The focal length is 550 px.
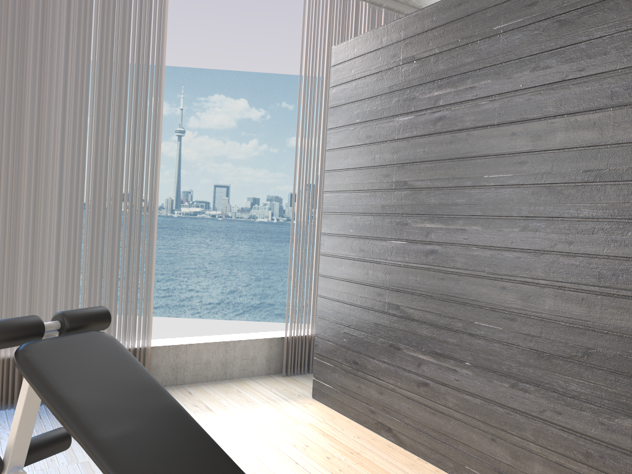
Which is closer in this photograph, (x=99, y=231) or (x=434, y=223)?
(x=434, y=223)

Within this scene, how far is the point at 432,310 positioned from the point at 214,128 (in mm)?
31026

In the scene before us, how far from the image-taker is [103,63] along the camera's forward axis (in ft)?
9.98

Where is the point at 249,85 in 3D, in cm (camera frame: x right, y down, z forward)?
(-390, -890, 3216)

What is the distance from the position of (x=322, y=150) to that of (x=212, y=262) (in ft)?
95.8

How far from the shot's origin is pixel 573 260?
77.0 inches

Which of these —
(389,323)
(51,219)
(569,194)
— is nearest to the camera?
(569,194)

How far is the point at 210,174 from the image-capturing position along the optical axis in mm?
32173

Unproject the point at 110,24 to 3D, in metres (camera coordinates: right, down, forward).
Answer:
(-1.14, -1.19, 3.05)

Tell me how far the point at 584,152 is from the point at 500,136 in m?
0.38

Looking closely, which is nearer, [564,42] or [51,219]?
[564,42]

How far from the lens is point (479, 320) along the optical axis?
90.5 inches

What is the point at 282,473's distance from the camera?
7.63 feet

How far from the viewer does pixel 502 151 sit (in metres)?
2.23

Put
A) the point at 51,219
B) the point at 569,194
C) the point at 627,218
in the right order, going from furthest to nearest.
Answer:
1. the point at 51,219
2. the point at 569,194
3. the point at 627,218

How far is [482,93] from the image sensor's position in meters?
2.33

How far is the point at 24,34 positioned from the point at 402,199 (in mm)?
2119

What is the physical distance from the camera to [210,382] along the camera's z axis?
356 centimetres

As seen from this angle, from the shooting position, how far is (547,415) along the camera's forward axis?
2.02m

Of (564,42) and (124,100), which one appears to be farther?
(124,100)

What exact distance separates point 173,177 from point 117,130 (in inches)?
1181

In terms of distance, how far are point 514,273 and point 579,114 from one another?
636 mm

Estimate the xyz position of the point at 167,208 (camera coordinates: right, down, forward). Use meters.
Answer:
(-8.71, -1.68, 32.11)
